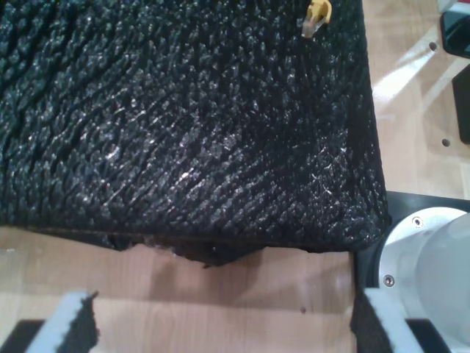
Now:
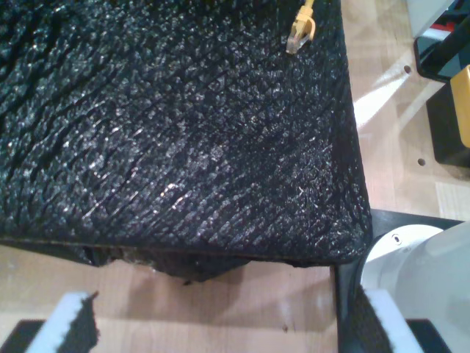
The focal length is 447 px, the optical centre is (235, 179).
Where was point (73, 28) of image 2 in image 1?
[88, 19]
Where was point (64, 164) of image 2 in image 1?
[82, 156]
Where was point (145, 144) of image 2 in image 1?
[159, 135]
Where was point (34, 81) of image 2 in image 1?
[52, 75]
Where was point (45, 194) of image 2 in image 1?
[65, 185]
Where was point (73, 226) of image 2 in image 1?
[92, 216]
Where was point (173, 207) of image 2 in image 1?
[187, 196]
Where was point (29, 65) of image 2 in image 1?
[47, 59]
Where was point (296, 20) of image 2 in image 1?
[312, 3]
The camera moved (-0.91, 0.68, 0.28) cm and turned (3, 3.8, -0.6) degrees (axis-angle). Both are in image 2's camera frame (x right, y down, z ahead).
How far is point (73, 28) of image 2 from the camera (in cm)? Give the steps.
In image 1: (88, 19)
Lens distortion: small
Without the rotation = (88, 19) rotated by (-3, -3.8, 0.6) degrees = (59, 40)
Parallax in x = 59 - 73 = -14 px
Pixels from centre = 59 - 235 = -176 px
Depth = (focal length * move right - pixels from centre * move ahead) / parallax = (447 * (-0.91) - (-176) * 0.28) / (-14) = (-406.77 - (-49.28)) / (-14) = -357.49 / (-14) = 25.5 cm
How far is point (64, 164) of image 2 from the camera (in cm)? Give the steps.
In image 1: (82, 156)
Lens distortion: small
Without the rotation = (82, 156) rotated by (-3, -3.8, 0.6) degrees = (48, 177)
Parallax in x = 48 - 64 = -16 px
Pixels from centre = 48 - 235 = -187 px
Depth = (focal length * move right - pixels from centre * move ahead) / parallax = (447 * (-0.91) - (-187) * 0.28) / (-16) = (-406.77 - (-52.36)) / (-16) = -354.41 / (-16) = 22.2 cm
